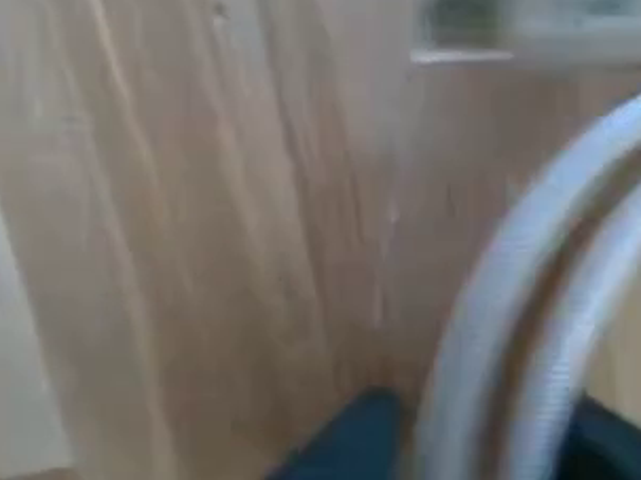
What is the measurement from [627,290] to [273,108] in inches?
2.27

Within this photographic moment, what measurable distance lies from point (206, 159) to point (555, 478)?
0.217 ft

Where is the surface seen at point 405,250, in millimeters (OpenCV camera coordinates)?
(13, 2, 102)

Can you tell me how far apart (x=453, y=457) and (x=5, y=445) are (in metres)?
0.069

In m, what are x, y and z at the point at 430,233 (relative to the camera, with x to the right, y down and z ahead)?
(0.017, -0.001, 0.101)

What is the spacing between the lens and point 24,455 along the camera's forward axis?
10.9cm

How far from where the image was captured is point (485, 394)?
0.084 meters

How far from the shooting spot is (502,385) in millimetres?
85

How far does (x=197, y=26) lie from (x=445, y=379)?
0.195 ft

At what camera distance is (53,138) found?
4.10 inches

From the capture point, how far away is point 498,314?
8.2 centimetres

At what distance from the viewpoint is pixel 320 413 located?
10.6 centimetres

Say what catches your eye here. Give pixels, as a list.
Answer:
- white USB cable (506, 421)

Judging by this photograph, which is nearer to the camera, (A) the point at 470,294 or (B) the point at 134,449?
(A) the point at 470,294

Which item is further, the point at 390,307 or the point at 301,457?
the point at 390,307

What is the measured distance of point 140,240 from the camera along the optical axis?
0.344 feet

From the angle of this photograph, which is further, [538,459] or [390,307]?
[390,307]

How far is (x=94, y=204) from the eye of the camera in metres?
0.105
